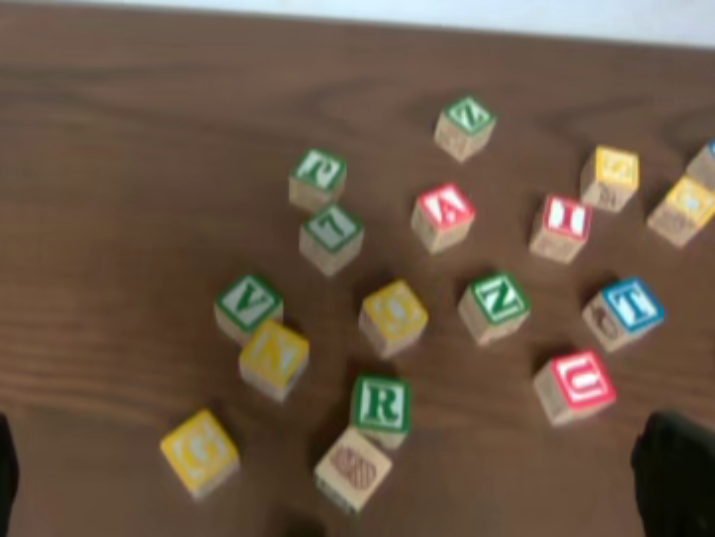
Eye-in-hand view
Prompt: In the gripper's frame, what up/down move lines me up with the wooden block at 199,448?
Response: It's 7.2 inches down.

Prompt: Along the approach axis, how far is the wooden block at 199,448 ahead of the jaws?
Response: Looks like 7.0 inches.

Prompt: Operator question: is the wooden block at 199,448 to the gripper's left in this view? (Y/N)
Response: Y

